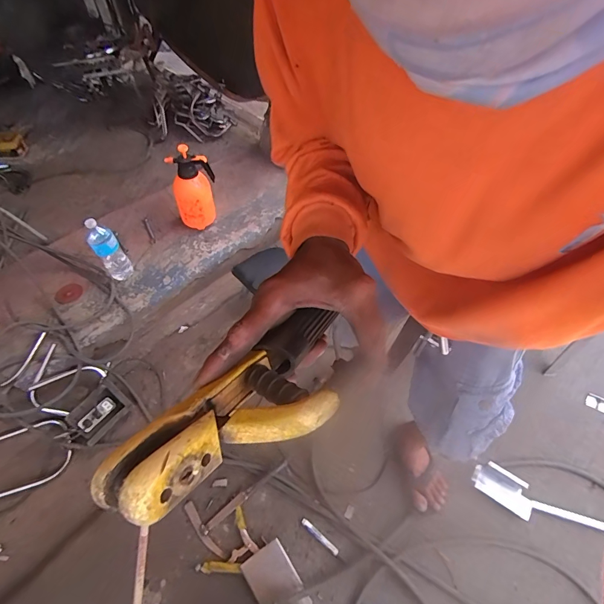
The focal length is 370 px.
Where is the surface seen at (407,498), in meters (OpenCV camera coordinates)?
(0.281, 0.524, 0.978)

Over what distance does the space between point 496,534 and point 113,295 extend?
135.0 cm

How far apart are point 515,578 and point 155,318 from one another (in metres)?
1.281

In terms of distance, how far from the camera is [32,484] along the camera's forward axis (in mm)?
1059

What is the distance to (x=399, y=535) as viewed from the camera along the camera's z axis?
3.057 feet

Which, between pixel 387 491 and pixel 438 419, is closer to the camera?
pixel 438 419

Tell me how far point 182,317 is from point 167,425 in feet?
3.972

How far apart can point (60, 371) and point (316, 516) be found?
0.872 m

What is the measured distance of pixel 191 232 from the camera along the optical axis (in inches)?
56.35

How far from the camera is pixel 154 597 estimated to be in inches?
34.09

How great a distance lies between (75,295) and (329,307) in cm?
129.9

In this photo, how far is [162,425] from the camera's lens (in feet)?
0.652

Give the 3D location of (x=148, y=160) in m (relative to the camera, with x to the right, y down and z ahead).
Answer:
(-0.740, -0.679, 1.765)

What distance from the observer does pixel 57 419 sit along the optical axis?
3.735 feet

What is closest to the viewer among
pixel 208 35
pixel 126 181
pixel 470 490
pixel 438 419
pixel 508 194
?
pixel 508 194

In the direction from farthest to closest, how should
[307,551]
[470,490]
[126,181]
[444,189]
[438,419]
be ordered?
1. [126,181]
2. [470,490]
3. [307,551]
4. [438,419]
5. [444,189]

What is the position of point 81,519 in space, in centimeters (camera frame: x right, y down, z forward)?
(-60.2, 59.3, 100.2)

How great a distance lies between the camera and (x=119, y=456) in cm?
18.1

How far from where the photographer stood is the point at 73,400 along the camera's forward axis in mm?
1191

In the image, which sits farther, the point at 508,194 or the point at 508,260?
the point at 508,260

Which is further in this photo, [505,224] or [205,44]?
[205,44]

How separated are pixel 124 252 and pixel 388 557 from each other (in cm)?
121.9

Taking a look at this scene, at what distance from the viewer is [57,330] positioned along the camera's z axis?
115.6 centimetres
